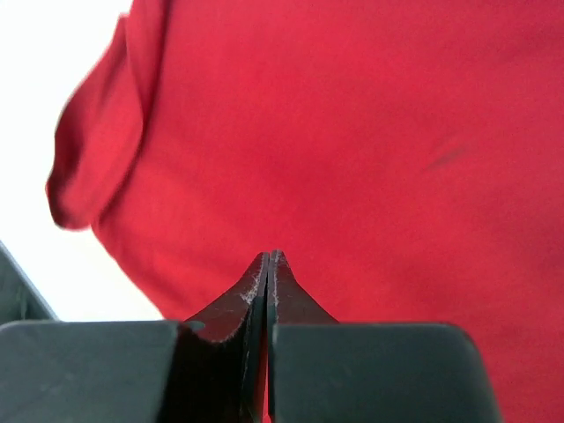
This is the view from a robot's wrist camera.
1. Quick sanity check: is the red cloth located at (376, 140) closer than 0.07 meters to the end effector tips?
No
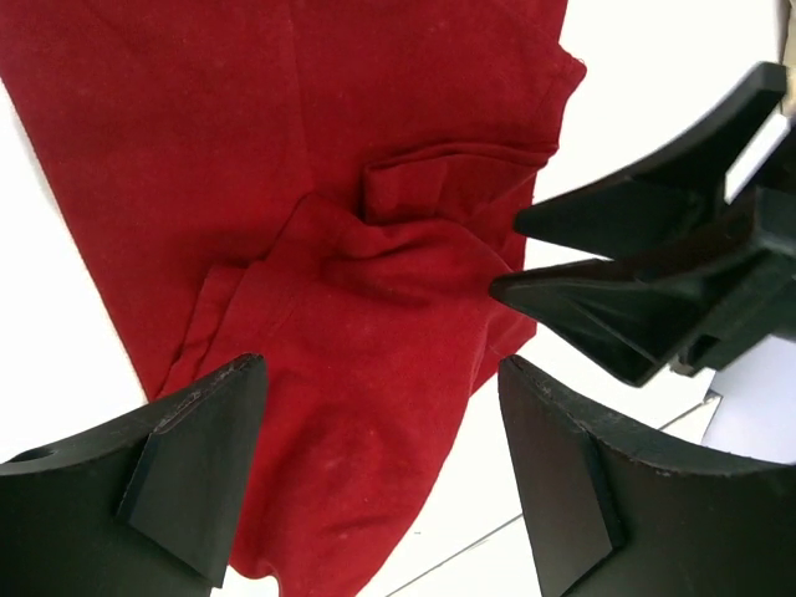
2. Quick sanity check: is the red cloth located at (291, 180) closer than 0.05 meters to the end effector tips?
No
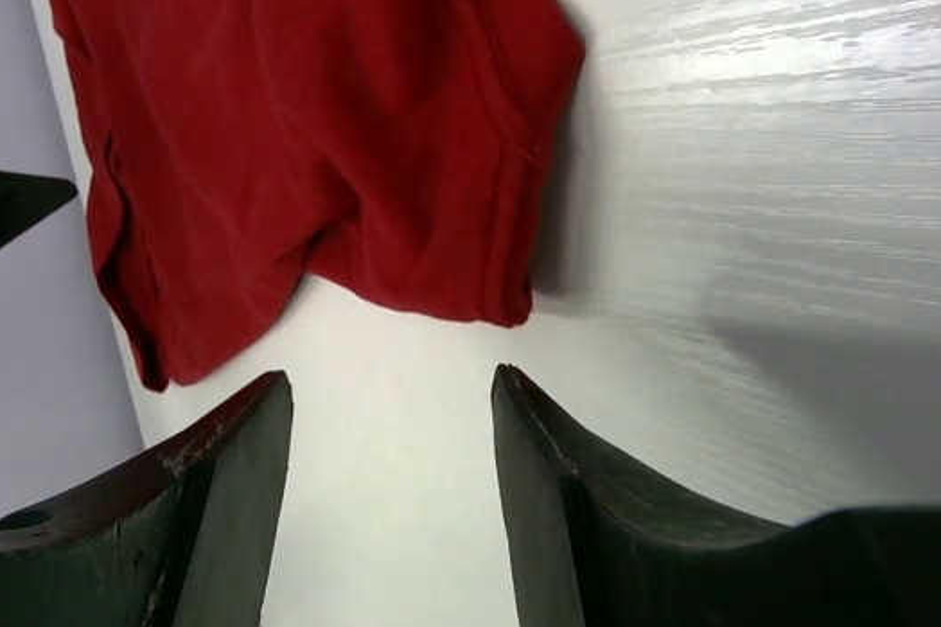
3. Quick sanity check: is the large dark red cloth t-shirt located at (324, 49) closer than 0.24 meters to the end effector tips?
Yes
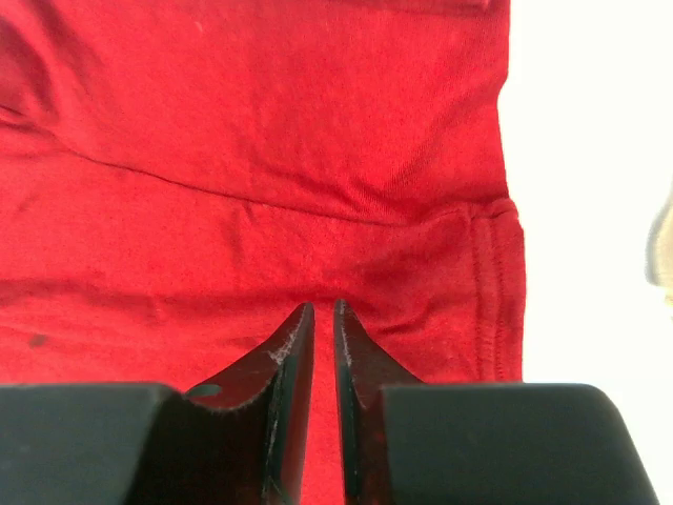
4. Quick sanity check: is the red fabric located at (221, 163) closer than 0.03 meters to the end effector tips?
No
